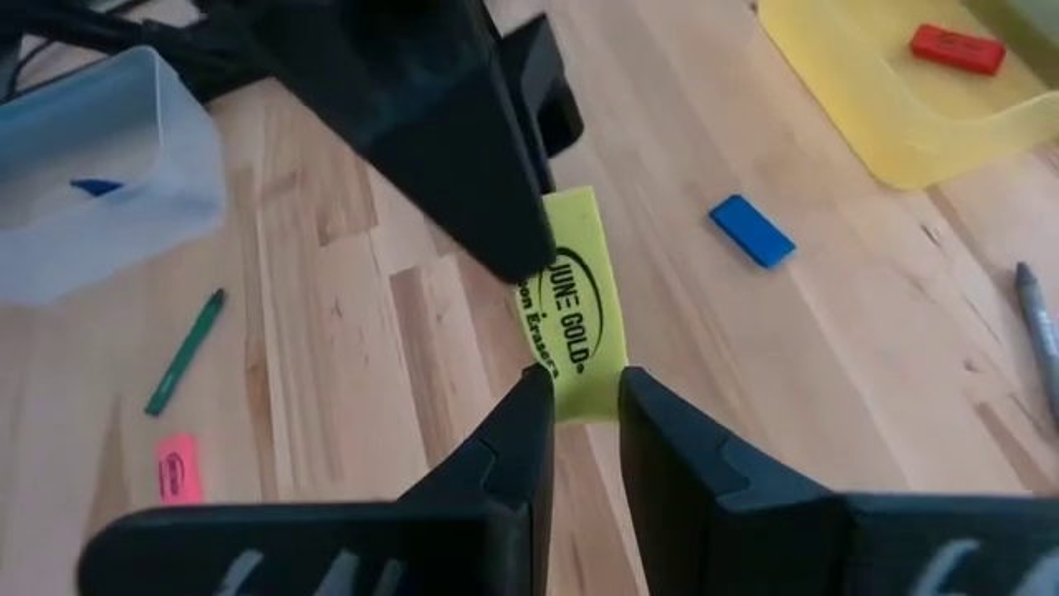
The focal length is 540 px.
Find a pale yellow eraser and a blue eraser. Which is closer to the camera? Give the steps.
Pale yellow eraser: pixel (575, 315), depth ≈ 11.8 cm
Blue eraser: pixel (755, 232), depth ≈ 30.5 cm
Comparison: 11.8 < 30.5
Answer: pale yellow eraser
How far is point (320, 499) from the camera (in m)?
0.296
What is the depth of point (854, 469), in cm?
25.4
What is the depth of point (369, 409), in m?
0.312
